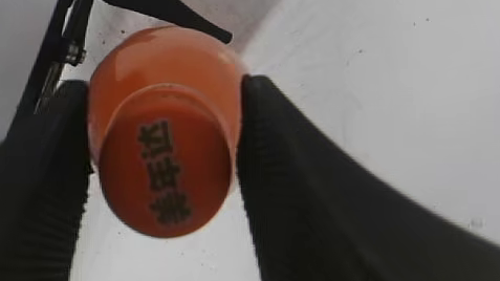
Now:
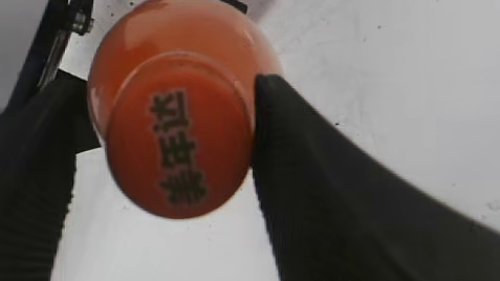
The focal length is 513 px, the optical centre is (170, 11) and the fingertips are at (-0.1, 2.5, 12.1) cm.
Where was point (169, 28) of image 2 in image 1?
[156, 61]
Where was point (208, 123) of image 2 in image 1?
[190, 149]
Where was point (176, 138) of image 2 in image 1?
[162, 164]
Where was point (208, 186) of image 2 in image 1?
[192, 206]
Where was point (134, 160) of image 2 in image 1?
[123, 183]
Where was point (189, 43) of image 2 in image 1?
[174, 75]
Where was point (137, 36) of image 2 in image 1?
[127, 67]
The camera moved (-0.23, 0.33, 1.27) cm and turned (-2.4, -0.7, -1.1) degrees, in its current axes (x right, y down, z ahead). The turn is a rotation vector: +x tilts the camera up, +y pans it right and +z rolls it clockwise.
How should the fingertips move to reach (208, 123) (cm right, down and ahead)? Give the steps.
Same point in image 1: (190, 149)
Lens distortion: small
Without the rotation = (190, 149) rotated by (2.4, 0.7, 1.1) degrees = (194, 127)
Disparity in x = 194 − 208 = -14 px
Pixels from centre = 194 − 170 = 24 px
Depth = (focal length × move right − pixels from centre × move ahead) / disparity = (513 × (-0.23) − 24 × 1.27) / (-14) = (-117.99 − 30.48) / (-14) = -148.47 / (-14) = 10.6 cm
Right of the camera = (x − centre x) × depth / focal length = (208 − 170) × 10.6 / 513 = 0.8 cm
Down from the camera = (y − centre y) × depth / focal length = (123 − 11) × 10.6 / 513 = 2.3 cm
From the fingertips = (right, down, depth) − fingertips = (0.8, 2.3, 10.6) − (-0.1, 2.5, 12.1) = (0.9, -0.2, -1.5) cm
Would closing now pinch that exact spot? yes
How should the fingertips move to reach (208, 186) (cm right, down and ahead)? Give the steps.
Same point in image 1: (192, 206)
Lens distortion: small, but the parallax is too slight for a reliable depth
Depth by eye ≈ 10.2 cm
Right of the camera = (x − centre x) × depth / focal length = (208 − 170) × 10.2 / 513 = 0.8 cm
Down from the camera = (y − centre y) × depth / focal length = (186 − 11) × 10.2 / 513 = 3.5 cm
From the fingertips = (right, down, depth) − fingertips = (0.8, 3.5, 10.2) − (-0.1, 2.5, 12.1) = (0.9, 1.0, -1.9) cm
Would closing now pinch that exact spot? yes
